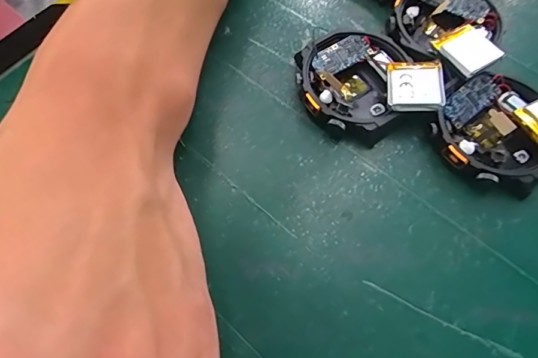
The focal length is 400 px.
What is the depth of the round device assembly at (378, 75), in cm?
17.5
